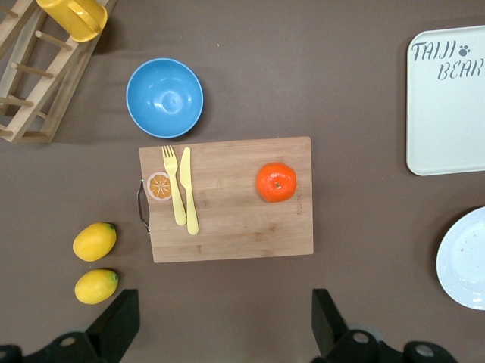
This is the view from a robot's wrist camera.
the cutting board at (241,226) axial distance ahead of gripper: 42.5 cm.
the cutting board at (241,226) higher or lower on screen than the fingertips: Higher.
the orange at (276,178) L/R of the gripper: Right.
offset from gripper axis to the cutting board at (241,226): Right by 0.2 cm / down by 6.0 cm.
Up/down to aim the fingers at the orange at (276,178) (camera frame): Up.
